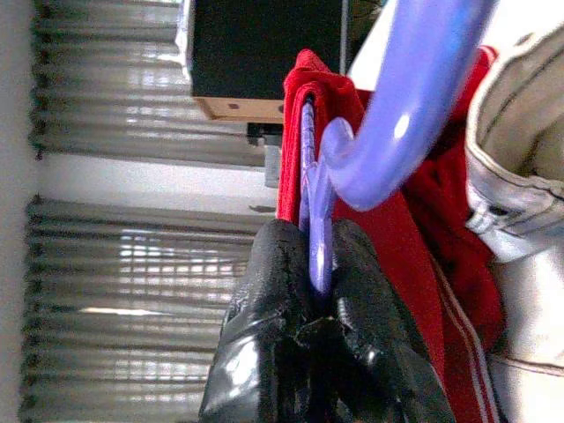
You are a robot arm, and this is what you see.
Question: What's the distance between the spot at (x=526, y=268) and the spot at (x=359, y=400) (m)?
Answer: 0.156

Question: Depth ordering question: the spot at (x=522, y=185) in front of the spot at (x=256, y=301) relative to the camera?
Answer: nope

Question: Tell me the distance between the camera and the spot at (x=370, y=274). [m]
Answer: 0.068

